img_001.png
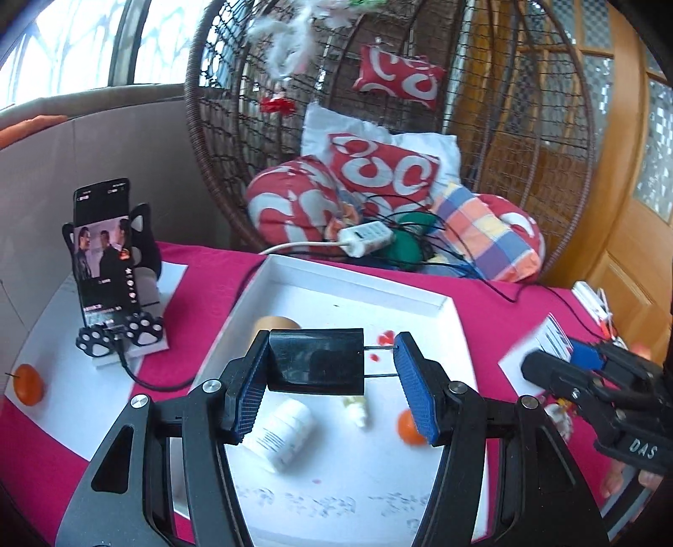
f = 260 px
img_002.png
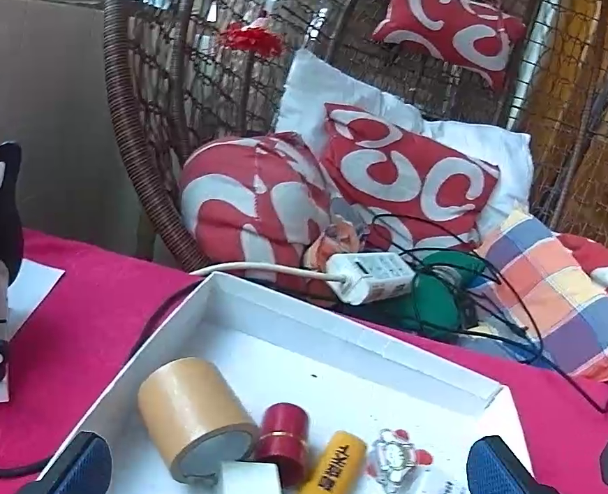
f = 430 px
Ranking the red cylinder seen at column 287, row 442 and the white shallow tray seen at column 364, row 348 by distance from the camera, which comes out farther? The white shallow tray
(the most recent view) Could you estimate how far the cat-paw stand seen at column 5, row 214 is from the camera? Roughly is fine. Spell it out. Twenty-three centimetres
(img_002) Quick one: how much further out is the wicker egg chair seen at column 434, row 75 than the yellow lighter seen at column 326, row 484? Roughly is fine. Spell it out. Seventy-two centimetres
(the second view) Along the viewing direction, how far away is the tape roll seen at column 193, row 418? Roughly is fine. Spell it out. Eighteen centimetres
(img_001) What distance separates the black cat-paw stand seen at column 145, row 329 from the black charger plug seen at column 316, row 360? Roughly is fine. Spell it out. Nineteen centimetres
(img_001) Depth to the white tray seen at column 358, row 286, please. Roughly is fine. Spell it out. Thirty-four centimetres
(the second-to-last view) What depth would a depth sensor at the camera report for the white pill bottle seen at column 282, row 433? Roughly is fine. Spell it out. Sixteen centimetres
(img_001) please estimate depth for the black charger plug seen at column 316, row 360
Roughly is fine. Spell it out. Eleven centimetres
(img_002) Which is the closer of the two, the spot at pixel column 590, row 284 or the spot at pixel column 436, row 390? The spot at pixel column 436, row 390
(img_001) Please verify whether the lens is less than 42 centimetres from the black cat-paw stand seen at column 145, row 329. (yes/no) Yes
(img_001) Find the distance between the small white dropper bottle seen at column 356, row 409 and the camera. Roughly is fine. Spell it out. Twenty-one centimetres
